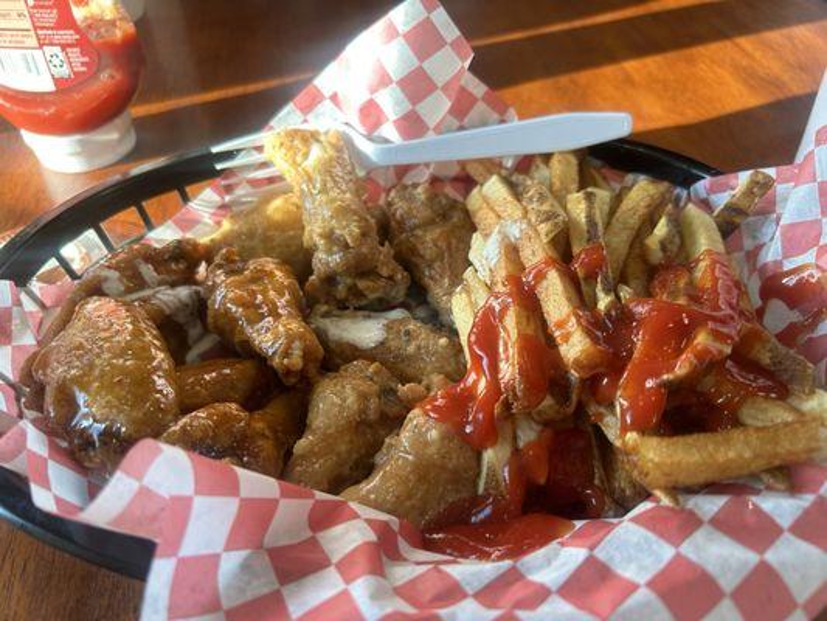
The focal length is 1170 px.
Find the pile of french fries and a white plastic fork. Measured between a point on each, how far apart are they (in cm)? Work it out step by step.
Pile of french fries: pixel (619, 280), depth ~ 36.8 cm
White plastic fork: pixel (466, 140), depth ~ 41.8 cm
Offset in the image plane ~ 6.9 cm
Depth offset = 41.8 - 36.8 = 5.0 cm
Distance = sqrt(offset in the image plane**2 + depth offset**2) = sqrt(6.9**2 + 5.0**2) = 8.5 cm
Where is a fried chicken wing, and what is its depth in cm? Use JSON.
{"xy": [132, 277], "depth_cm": 39.6}
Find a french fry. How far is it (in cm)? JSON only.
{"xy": [719, 454], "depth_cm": 30.9}
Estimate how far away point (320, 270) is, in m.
0.397
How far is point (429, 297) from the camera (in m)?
0.411
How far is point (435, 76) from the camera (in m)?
0.457
